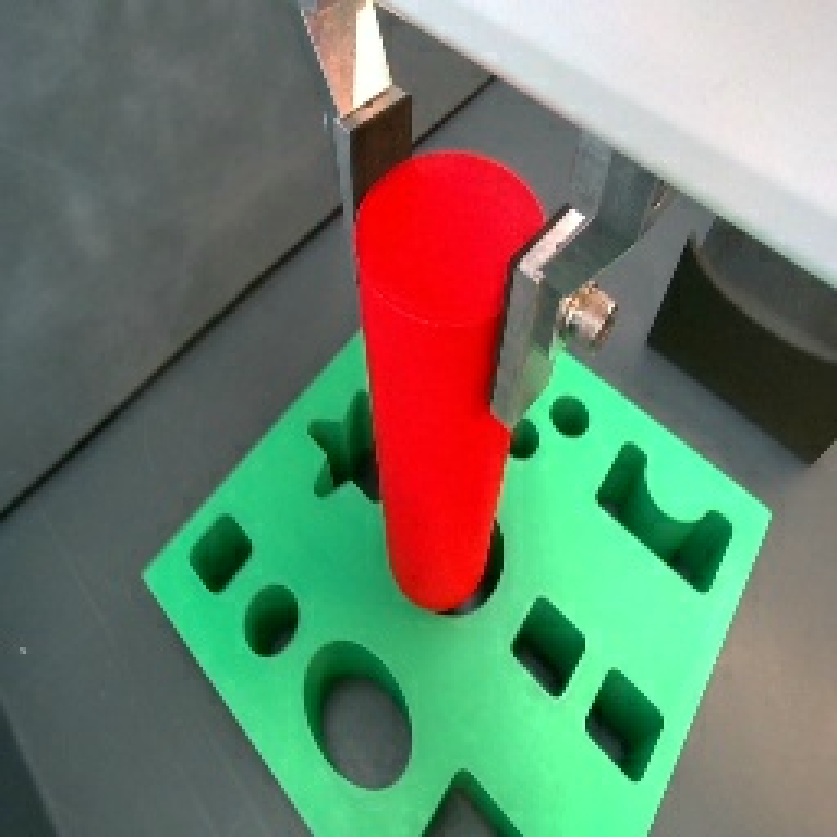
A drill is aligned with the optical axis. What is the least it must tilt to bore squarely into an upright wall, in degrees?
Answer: about 55 deg
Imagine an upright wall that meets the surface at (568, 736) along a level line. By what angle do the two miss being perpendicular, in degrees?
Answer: about 1 deg
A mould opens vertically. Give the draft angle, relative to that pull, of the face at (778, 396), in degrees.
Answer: about 0 deg
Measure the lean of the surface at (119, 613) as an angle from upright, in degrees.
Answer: about 90 deg
